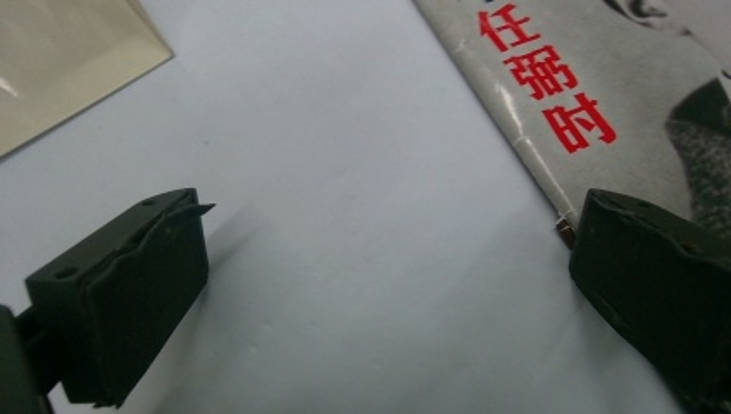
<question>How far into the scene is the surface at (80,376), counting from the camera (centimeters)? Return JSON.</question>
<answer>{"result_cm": 5.6}</answer>
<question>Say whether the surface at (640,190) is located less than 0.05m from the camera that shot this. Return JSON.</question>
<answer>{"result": false}</answer>
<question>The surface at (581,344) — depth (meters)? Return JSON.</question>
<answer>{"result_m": 0.091}</answer>
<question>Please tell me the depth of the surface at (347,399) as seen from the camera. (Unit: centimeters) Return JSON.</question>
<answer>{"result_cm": 8.8}</answer>
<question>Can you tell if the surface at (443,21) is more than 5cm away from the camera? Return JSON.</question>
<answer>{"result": true}</answer>
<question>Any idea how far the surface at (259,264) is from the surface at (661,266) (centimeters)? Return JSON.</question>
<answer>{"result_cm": 8.7}</answer>
